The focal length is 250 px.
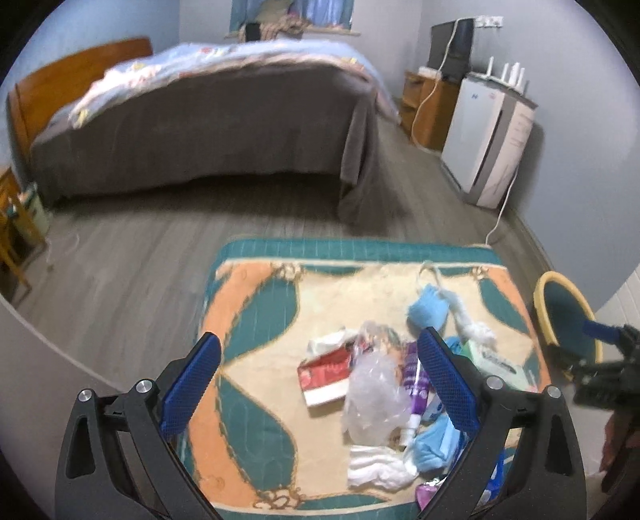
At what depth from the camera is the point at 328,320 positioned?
0.312 metres

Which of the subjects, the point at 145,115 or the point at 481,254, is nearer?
the point at 481,254

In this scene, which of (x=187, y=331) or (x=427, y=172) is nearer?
(x=187, y=331)

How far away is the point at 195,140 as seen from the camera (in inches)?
26.04

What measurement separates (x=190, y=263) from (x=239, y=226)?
0.672 feet

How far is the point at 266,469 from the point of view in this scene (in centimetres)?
18.2

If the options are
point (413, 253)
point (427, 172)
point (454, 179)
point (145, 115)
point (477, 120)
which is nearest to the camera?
point (413, 253)

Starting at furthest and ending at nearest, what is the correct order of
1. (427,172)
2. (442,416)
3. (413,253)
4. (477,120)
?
(427,172)
(477,120)
(413,253)
(442,416)

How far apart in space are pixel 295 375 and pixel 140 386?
220mm

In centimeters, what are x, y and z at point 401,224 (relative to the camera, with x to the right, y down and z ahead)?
(28.6, -14.2, 83.3)

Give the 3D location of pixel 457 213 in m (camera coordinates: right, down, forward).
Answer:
(0.584, -0.220, 0.925)

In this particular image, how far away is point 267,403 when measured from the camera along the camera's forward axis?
0.771ft

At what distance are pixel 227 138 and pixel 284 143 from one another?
0.621ft

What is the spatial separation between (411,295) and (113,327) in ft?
2.392

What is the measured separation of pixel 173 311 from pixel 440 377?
2.077 feet

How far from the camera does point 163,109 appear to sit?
0.578 metres

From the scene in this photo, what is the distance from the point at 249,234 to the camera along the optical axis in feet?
2.430

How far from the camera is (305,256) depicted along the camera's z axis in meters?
0.366

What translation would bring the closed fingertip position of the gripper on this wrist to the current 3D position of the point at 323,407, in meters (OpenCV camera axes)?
(0.003, 0.122, 0.107)

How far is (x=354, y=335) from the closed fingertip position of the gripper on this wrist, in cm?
15.0

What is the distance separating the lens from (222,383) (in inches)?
9.47

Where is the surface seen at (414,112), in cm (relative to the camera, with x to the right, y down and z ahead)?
(61.5, -99.3, 130.7)

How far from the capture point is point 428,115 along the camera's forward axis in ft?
4.122

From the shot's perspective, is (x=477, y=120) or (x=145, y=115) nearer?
(x=145, y=115)

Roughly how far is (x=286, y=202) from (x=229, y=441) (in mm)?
778

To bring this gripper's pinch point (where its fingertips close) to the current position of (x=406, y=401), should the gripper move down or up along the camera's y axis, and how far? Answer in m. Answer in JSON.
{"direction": "down", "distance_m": 0.098}

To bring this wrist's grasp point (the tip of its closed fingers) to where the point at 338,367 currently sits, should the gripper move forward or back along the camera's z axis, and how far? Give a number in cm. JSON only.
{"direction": "forward", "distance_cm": 12.3}
